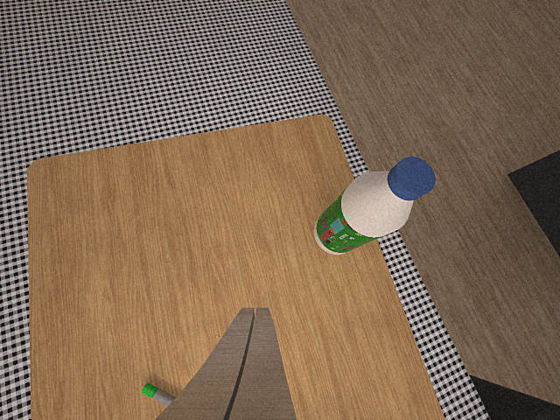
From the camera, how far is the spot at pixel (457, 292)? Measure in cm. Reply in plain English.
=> As far as I can tell, the spot at pixel (457, 292) is 116.5 cm from the camera.
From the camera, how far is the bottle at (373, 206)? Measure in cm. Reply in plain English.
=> As far as I can tell, the bottle at (373, 206) is 22.2 cm from the camera.
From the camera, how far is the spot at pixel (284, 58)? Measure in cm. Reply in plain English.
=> As far as I can tell, the spot at pixel (284, 58) is 45.1 cm from the camera.
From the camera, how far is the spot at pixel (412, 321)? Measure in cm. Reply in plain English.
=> As far as I can tell, the spot at pixel (412, 321) is 34.3 cm from the camera.
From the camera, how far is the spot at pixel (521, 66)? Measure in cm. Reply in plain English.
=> As far as I can tell, the spot at pixel (521, 66) is 166.8 cm from the camera.
